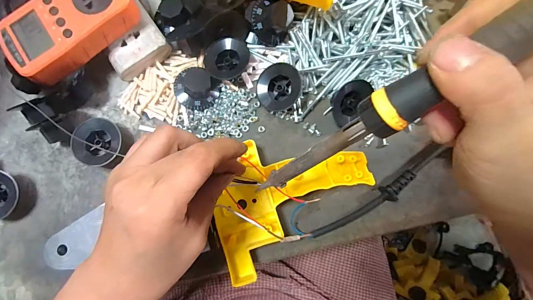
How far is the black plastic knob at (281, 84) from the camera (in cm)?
29.4
